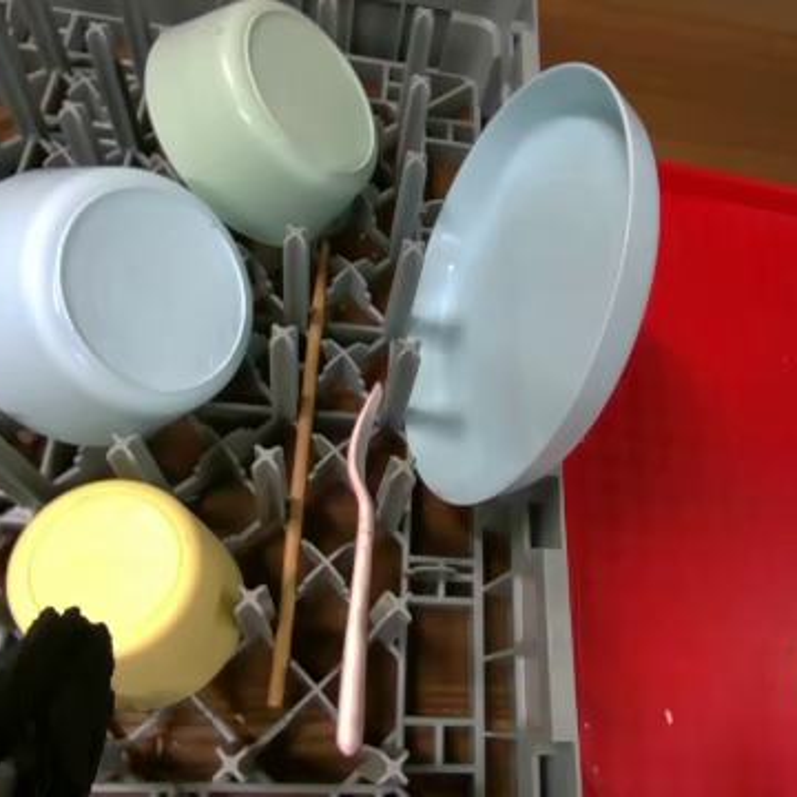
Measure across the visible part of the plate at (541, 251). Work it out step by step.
Actual size ≈ 17.2 cm
Edges: (460, 503), (603, 74)
Size in the image = √((603 − 460)² + (503 − 74)²) = 452 px
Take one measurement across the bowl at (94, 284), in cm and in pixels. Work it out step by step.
Actual size ≈ 10.4 cm
Edges: (96, 169), (96, 443)
Size in the image = 443 − 169 = 274 px
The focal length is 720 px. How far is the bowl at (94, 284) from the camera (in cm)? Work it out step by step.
Depth = focal length × actual size ÷ size in the image = 720 × 10.4 ÷ 274 = 27.3 cm
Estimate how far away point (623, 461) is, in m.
0.400
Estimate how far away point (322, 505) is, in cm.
35.6
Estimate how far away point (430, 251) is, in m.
0.381
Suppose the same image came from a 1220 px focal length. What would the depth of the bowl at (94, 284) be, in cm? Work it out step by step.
Depth = focal length × actual size ÷ size in the image = 1220 × 10.4 ÷ 274 = 46.3 cm
